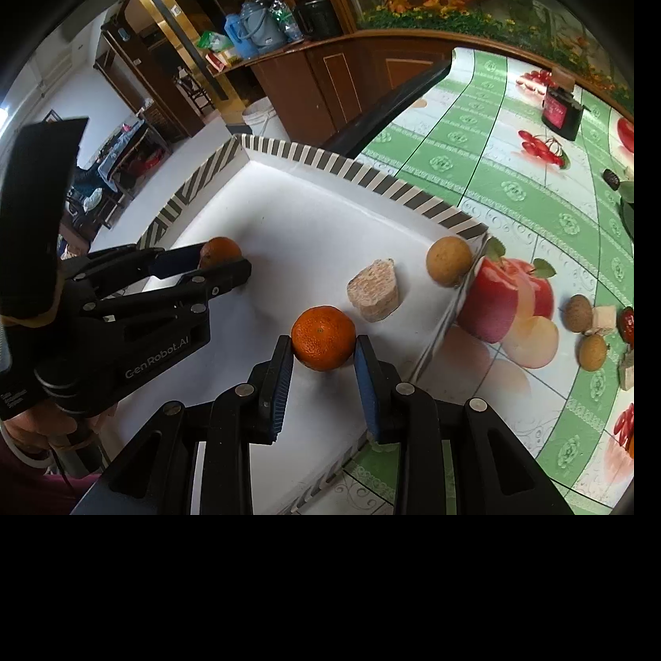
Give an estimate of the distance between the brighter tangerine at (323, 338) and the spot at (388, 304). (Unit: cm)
Around 4.2 centimetres

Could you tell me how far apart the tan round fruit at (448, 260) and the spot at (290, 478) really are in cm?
Around 15.5 centimetres

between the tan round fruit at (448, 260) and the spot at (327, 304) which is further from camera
The spot at (327, 304)

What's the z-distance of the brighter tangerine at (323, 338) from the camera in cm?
Around 11.0 centimetres

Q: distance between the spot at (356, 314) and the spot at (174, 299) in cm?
Around 9.9 centimetres

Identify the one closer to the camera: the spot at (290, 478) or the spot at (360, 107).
The spot at (290, 478)

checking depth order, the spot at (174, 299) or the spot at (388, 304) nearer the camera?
The spot at (174, 299)

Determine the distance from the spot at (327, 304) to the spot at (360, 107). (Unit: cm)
Around 135.1 centimetres

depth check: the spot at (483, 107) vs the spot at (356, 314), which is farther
The spot at (483, 107)

